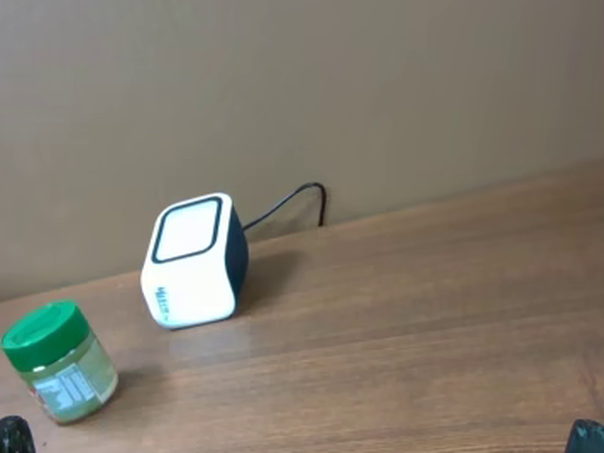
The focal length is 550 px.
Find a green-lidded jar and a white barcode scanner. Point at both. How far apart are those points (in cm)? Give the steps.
Green-lidded jar: at (54, 352), depth ~ 42.8 cm
White barcode scanner: at (197, 252), depth ~ 52.3 cm
Difference across the image ~ 12.1 cm
Depth difference = 52.3 - 42.8 = 9.5 cm
Total distance = sqrt(difference across the image**2 + depth difference**2) = sqrt(12.1**2 + 9.5**2) = 15.4 cm
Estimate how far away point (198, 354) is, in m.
0.487
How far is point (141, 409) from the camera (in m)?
0.439
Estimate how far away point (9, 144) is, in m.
0.667
